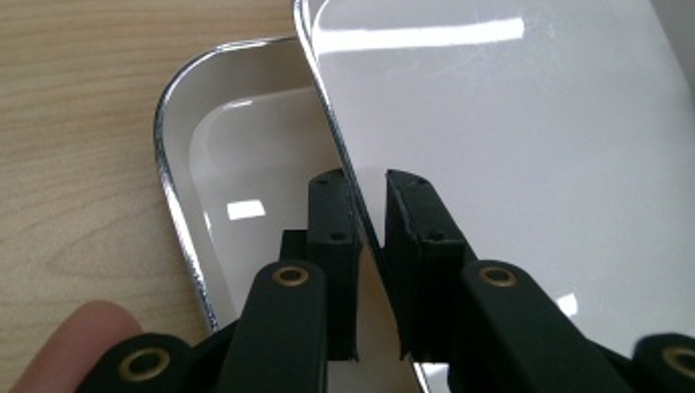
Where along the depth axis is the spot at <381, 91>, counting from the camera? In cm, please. 13.1 centimetres.
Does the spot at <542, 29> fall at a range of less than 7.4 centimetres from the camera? No.
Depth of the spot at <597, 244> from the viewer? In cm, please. 14.0 centimetres.
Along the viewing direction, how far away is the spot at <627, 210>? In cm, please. 14.9 centimetres.
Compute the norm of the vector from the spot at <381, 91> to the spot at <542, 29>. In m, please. 0.075 metres.
